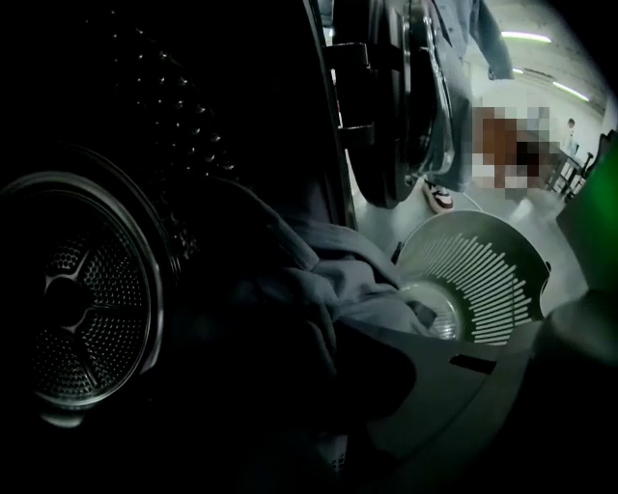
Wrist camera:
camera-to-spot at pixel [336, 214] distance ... 0.140 m
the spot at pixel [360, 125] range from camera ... 0.100 m
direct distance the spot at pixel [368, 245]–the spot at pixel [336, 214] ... 0.043 m
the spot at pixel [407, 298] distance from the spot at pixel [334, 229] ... 0.409 m
